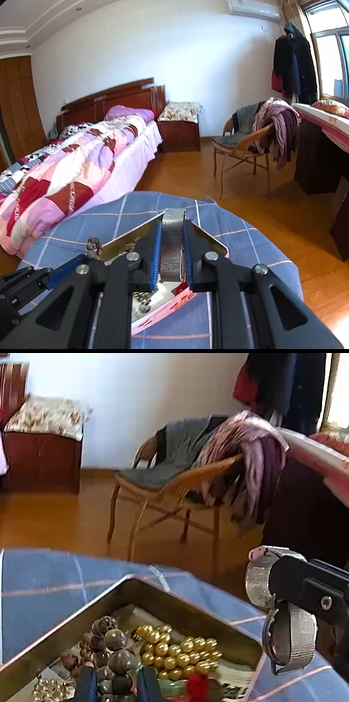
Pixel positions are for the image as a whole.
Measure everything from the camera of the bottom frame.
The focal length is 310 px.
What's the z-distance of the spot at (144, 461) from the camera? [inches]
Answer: about 60.7 in
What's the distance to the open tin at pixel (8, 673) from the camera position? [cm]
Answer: about 17.6 cm
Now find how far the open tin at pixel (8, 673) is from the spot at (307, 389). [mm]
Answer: about 2298 mm
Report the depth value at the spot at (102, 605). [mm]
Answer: about 274 mm
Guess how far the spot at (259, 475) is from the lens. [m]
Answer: about 1.108 m
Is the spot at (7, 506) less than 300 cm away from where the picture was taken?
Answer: yes
